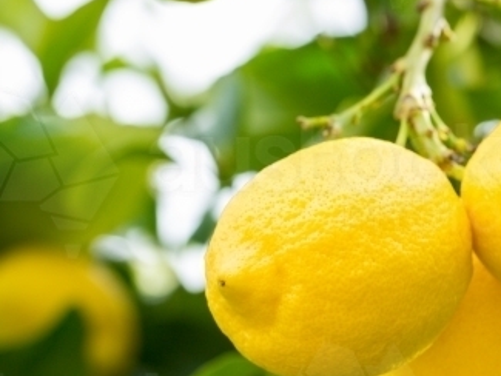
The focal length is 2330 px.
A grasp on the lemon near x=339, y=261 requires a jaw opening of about 6 cm.
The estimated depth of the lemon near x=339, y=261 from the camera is 61 cm.
